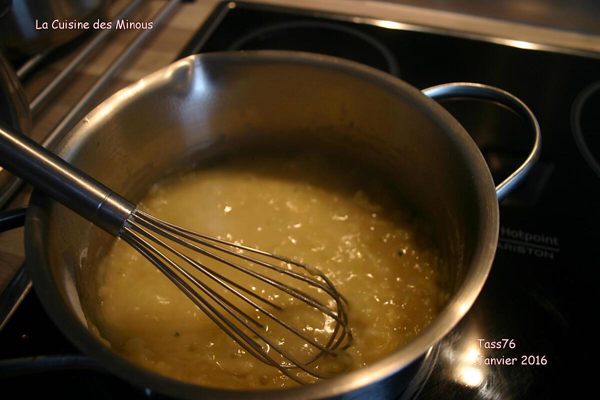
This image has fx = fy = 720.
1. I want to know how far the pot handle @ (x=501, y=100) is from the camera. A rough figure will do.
Estimated at 34 cm.
